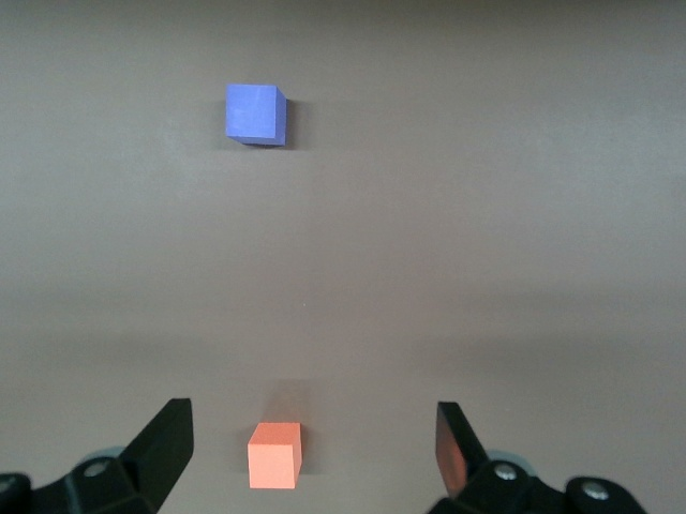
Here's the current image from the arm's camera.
Depth of the point at (10, 327) minus depth of the purple block located at (255, 114)? I'd say 110 millimetres.
From the camera, how far is the orange block located at (276, 455)? Around 543 millimetres.
How far does the camera sit from the point at (108, 479)? Its depth is about 103 millimetres.
Roughly how far is the orange block located at (276, 455) from the purple block located at (255, 114) in the actual scene? ~434 millimetres
Find the distance between the point at (108, 479) and the point at (420, 235). Close to 487 millimetres.
At what distance from the camera does the point at (328, 300) appear? 571 millimetres from the camera.
